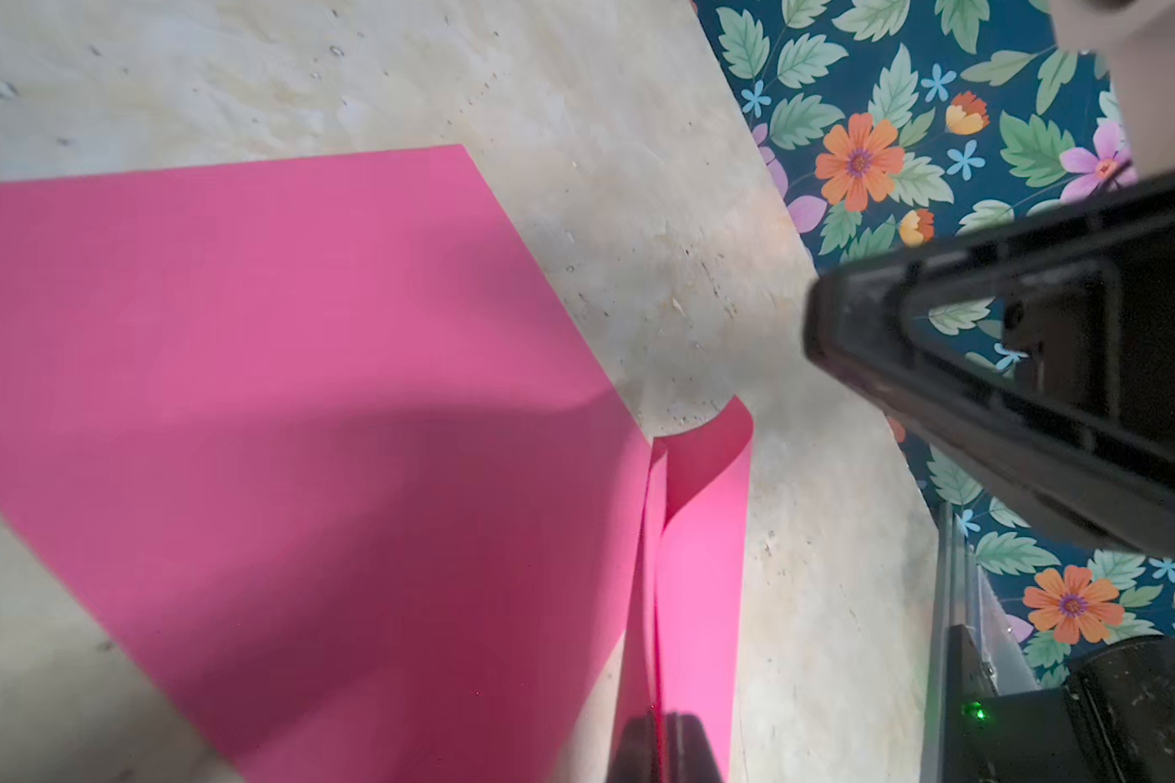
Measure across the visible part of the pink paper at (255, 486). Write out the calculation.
Physical size ≈ 14.2 cm
Opposite edges: (104, 626), (521, 243)
Size in the image = √((521 - 104)² + (626 - 243)²) = 566 px
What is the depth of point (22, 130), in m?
0.097
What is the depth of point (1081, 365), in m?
0.110
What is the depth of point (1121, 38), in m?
0.120
